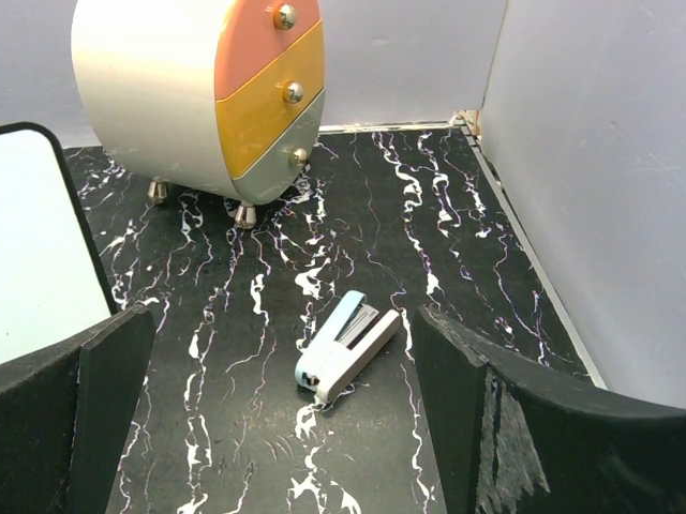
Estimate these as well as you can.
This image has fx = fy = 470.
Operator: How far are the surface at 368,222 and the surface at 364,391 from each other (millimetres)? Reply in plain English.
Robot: The surface at 368,222 and the surface at 364,391 sit about 218 mm from each other.
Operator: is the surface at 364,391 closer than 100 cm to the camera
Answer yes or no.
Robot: yes
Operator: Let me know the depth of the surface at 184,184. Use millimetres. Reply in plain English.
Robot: The z-distance from the camera to the surface at 184,184 is 499 mm.
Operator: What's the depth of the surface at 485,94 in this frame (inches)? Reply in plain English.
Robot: In camera coordinates, the surface at 485,94 has a depth of 27.9 in.
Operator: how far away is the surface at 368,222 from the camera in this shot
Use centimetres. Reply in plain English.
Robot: The distance between the lens and the surface at 368,222 is 54.8 cm.
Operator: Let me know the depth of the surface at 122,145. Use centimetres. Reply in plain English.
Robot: The camera is separated from the surface at 122,145 by 46.3 cm.
